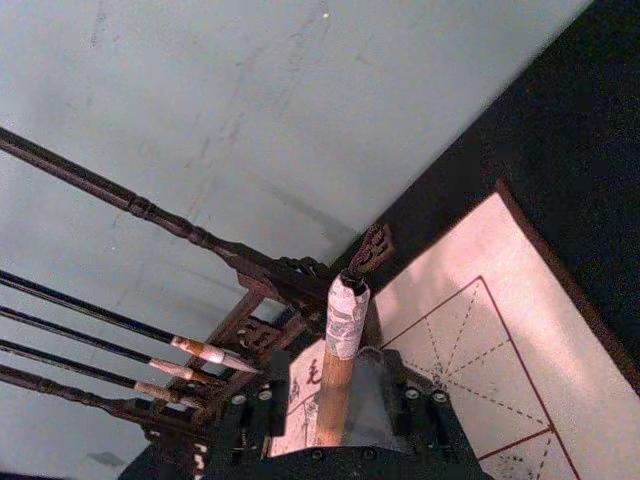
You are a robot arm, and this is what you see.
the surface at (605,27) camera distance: 27.0 centimetres
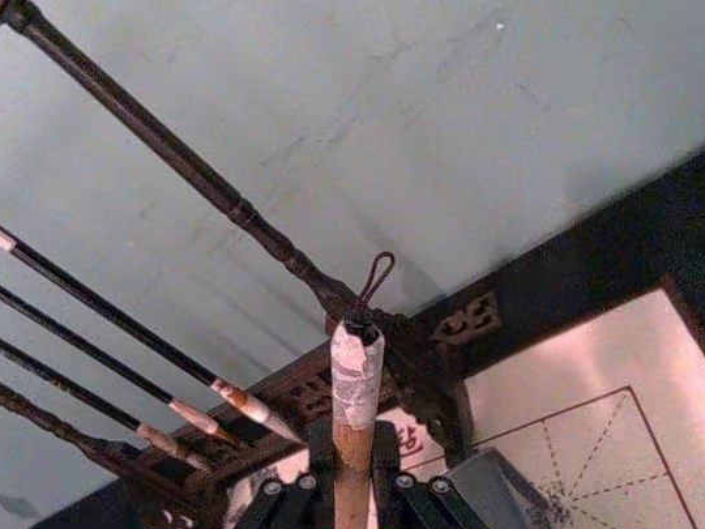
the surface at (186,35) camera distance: 31.9 centimetres
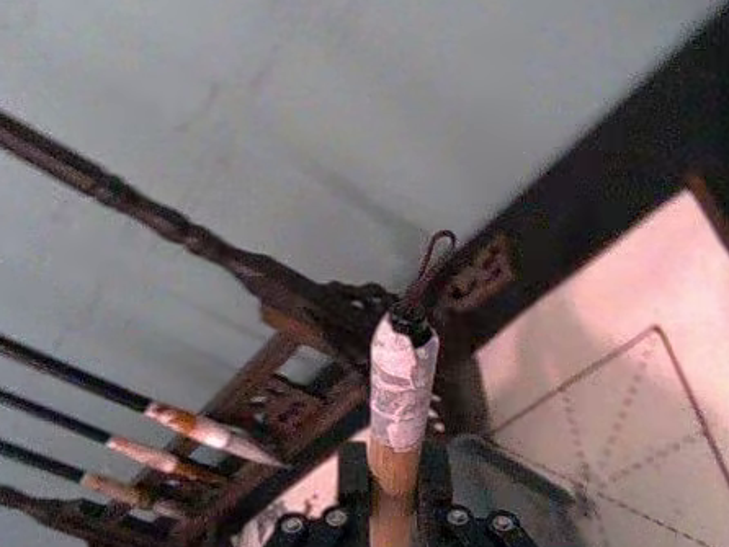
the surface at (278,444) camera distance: 35.8 centimetres
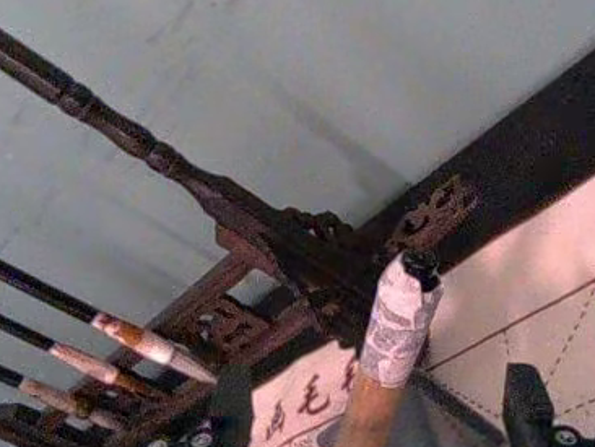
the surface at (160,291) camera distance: 53.7 centimetres
